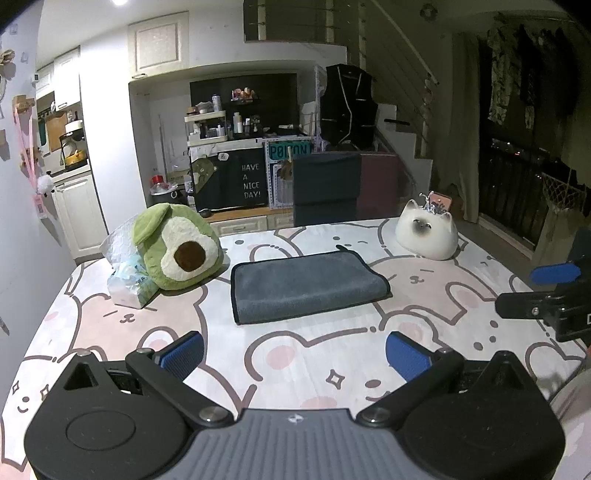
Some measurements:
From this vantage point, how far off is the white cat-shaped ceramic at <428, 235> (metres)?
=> 0.623 meters
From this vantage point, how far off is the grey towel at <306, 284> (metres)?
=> 0.557 meters
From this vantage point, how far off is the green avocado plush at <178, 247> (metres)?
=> 0.534 meters
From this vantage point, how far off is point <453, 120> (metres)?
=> 2.488 meters
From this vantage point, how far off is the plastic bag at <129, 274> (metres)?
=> 0.494 meters
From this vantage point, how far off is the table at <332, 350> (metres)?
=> 0.426 meters
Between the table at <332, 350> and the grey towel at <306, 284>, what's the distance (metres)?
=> 0.168 meters
